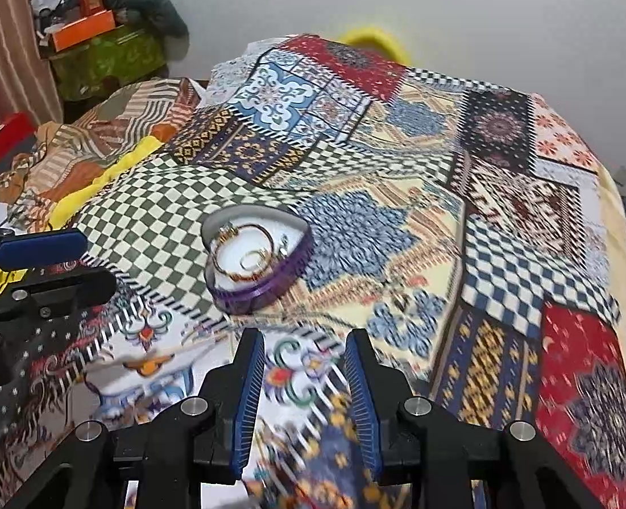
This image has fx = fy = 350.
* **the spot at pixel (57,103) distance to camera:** 1.312m.
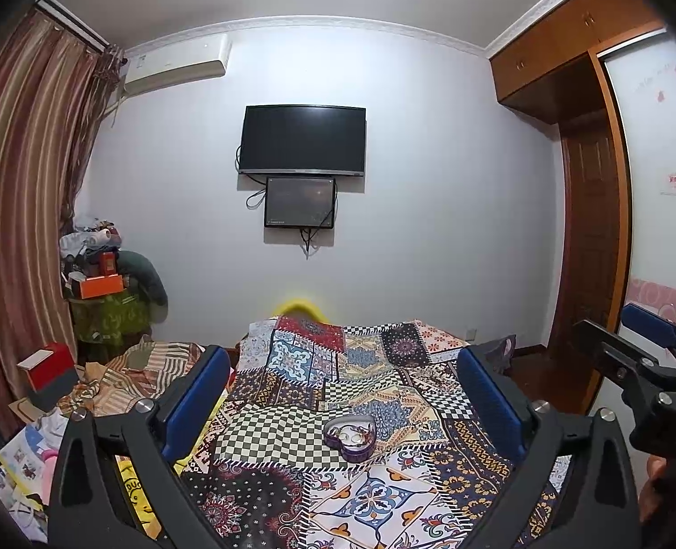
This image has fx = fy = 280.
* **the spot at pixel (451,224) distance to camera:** 1.655m.
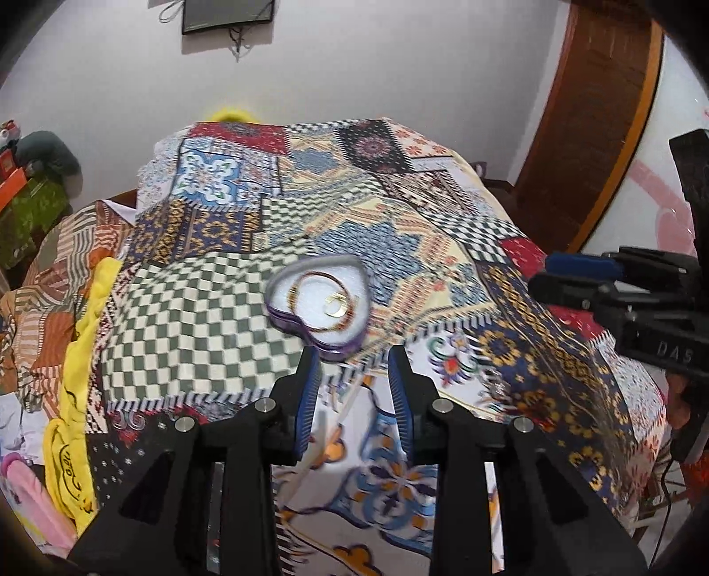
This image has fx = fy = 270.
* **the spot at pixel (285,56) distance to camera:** 0.874m.
